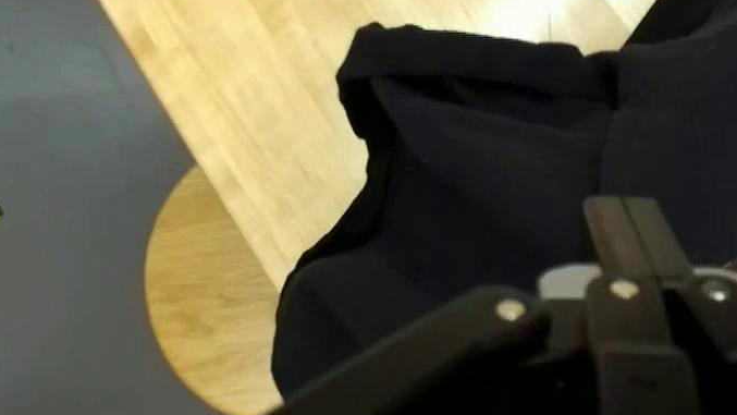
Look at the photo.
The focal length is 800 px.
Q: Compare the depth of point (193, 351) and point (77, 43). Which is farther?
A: That's point (77, 43).
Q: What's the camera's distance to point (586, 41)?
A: Point (586, 41) sits about 2ft away.
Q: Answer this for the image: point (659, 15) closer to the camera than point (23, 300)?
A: Yes
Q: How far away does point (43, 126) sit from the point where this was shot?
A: It's 6ft away.
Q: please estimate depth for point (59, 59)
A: 6ft.
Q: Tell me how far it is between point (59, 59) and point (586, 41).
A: Straight line: 5ft.
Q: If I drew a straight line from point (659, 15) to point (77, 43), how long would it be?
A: Just about 5ft.
